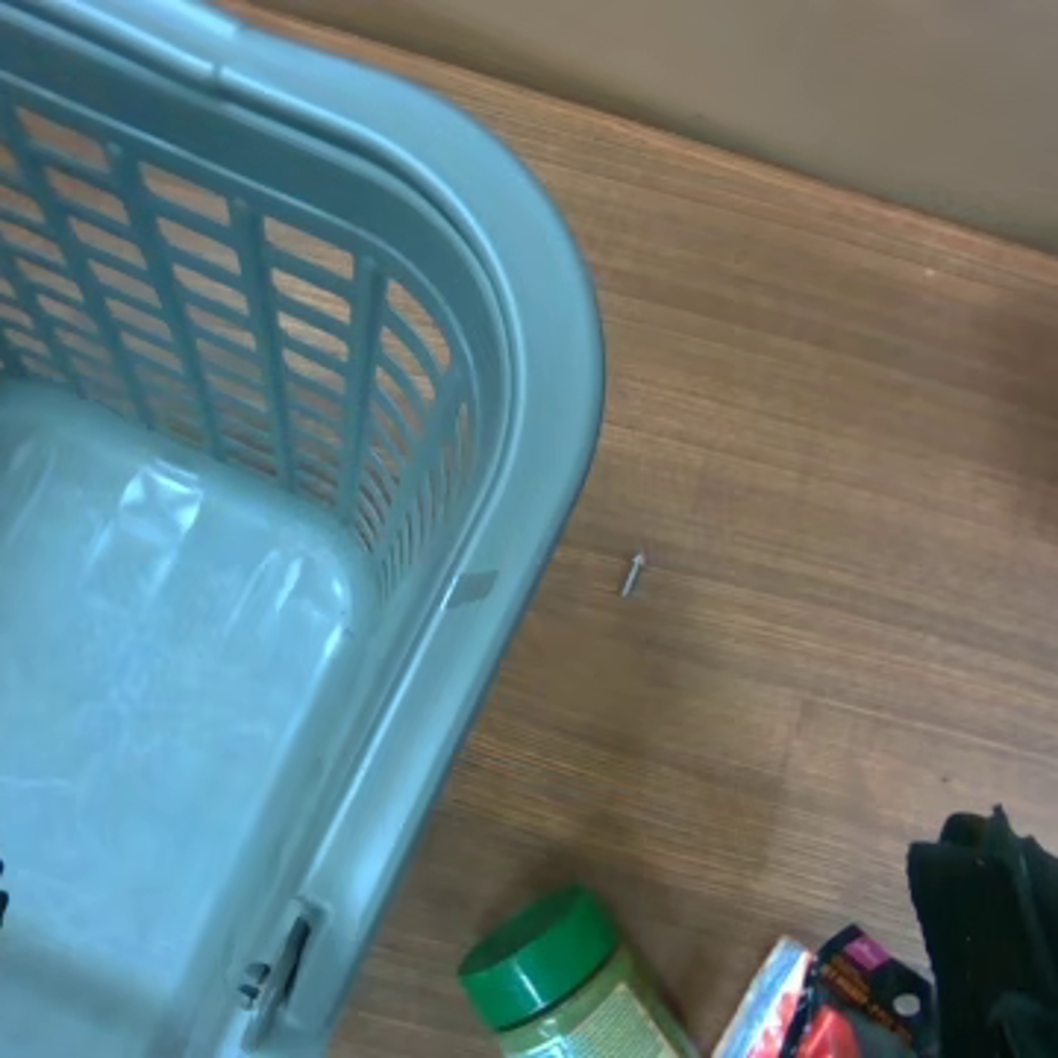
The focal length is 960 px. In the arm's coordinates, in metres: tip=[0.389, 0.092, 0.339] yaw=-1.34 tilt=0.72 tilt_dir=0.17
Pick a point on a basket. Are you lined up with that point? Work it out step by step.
Basket: pixel (512, 351)
Spot straight below the gripper: (424, 832)
Offset right in the picture ≈ 0.017 m
Offset up in the picture ≈ 0.091 m
Picture right, in the arm's axes = (cos(yaw), sin(yaw)) = (cos(-1.34), sin(-1.34)) = (0.229, -0.973)
Picture up, in the arm's axes = (-sin(yaw), cos(yaw)) = (0.973, 0.229)
Move = offset right * picture right + offset up * picture up = 0.017 * (0.229, -0.973) + 0.091 * (0.973, 0.229) = (0.092, 0.004) m
Goal = tip + move = (0.389, 0.092) + (0.092, 0.004) = (0.481, 0.096) m
Length of the move = sqrt(0.092^2 + 0.004^2) = 0.092 m
Lined up (within 0.02 m)? 0.092 >= 0.02, so no
